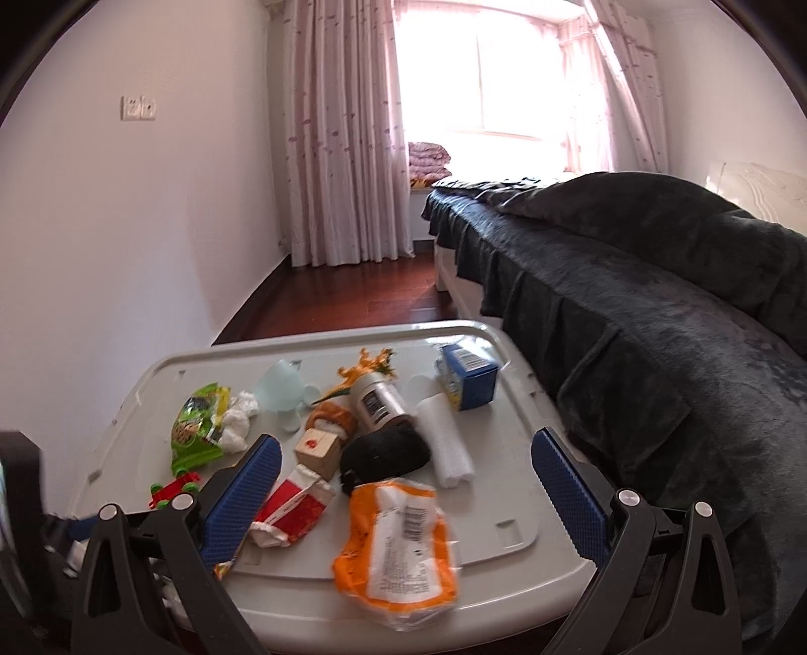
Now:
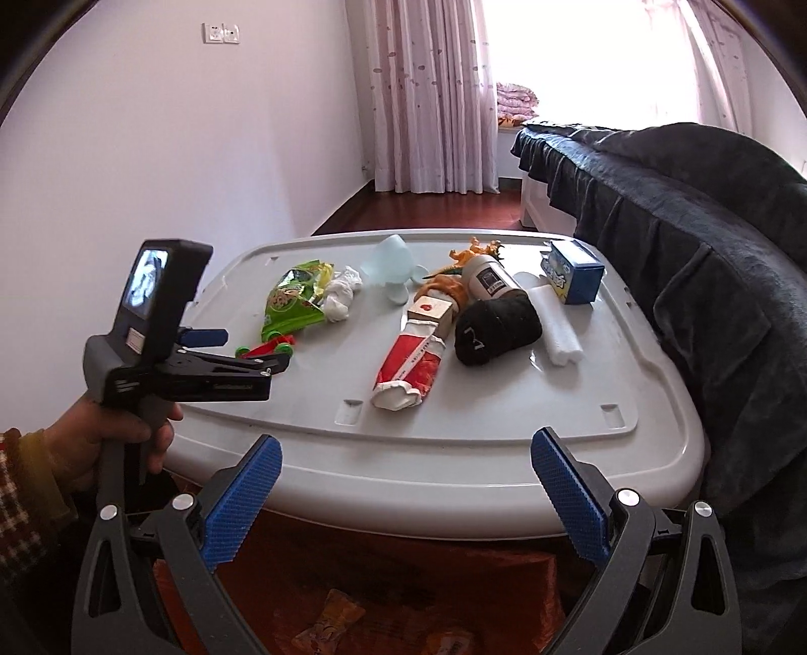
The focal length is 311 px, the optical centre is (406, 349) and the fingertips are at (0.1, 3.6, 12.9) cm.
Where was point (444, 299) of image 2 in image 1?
[330, 431]
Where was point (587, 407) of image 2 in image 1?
[481, 528]
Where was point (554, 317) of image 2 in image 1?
[444, 435]
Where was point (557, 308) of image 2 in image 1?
[449, 421]
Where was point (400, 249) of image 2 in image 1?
[288, 375]
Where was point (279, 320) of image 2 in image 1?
[184, 454]
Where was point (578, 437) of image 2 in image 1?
[471, 562]
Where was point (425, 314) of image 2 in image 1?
[310, 452]
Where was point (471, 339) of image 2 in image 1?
[353, 479]
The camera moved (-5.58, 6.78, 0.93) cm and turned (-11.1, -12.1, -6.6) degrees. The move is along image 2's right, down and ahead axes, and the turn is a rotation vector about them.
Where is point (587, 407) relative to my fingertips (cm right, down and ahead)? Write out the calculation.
In image 1: (481, 528)
Lens distortion: too large to triangulate
Depth by eye ≈ 22.8 cm
Right of the camera ≈ 15.3 cm
Down from the camera ≈ 4.9 cm
Offset = (right, down, depth) - fingertips = (15.3, 4.9, 22.8) - (0.1, 3.6, 12.9) = (15.2, 1.3, 9.9) cm
Between the fingers? no
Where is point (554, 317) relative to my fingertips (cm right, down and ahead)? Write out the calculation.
In image 1: (444, 435)
Lens distortion: too large to triangulate
Depth by eye ≈ 29.0 cm
Right of the camera ≈ 15.0 cm
Down from the camera ≈ -3.3 cm
Offset = (right, down, depth) - fingertips = (15.0, -3.3, 29.0) - (0.1, 3.6, 12.9) = (14.9, -6.9, 16.1) cm
Between the fingers? no
